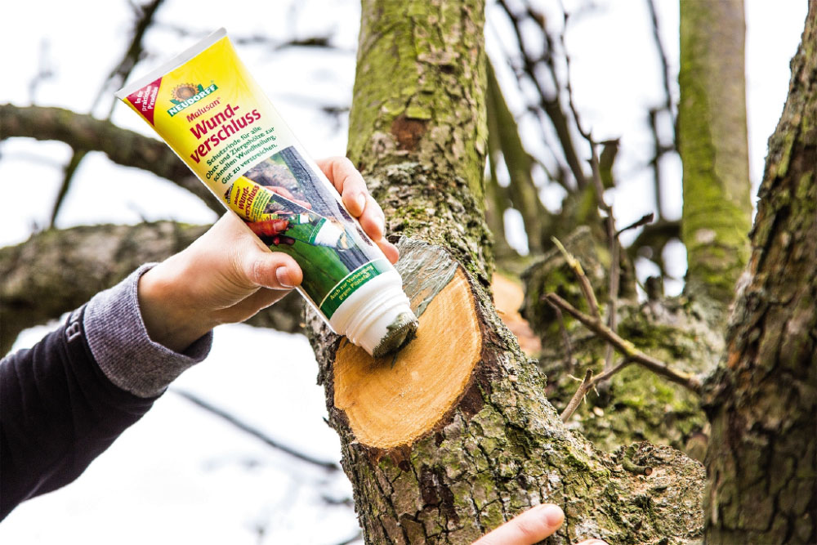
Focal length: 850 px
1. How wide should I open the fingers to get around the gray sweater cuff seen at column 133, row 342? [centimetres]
7.2 centimetres.
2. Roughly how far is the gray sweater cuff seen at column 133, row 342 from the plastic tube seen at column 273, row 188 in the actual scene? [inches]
6.3 inches.
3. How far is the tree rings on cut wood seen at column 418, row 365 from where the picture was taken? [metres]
0.425 metres.
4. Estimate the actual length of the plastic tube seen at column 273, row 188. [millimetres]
181 millimetres.
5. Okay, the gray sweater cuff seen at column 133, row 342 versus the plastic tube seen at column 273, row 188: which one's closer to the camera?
The plastic tube.
